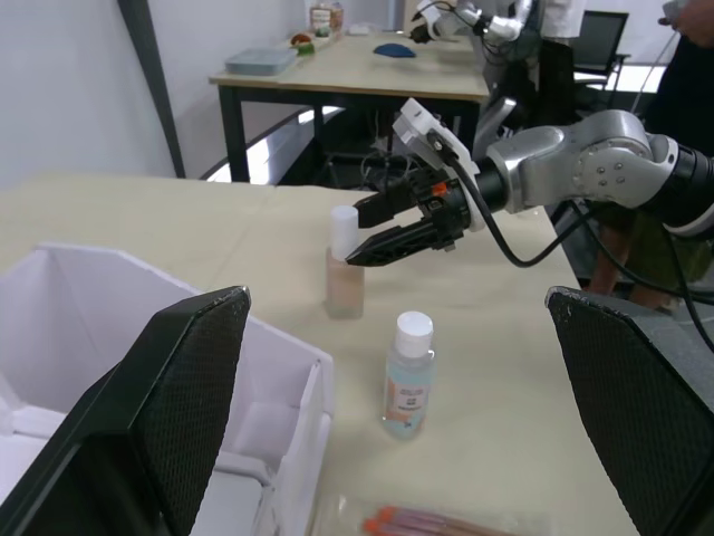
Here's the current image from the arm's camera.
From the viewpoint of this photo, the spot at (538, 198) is 14in away.
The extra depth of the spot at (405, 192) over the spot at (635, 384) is 12in.
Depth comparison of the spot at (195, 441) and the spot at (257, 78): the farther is the spot at (257, 78).
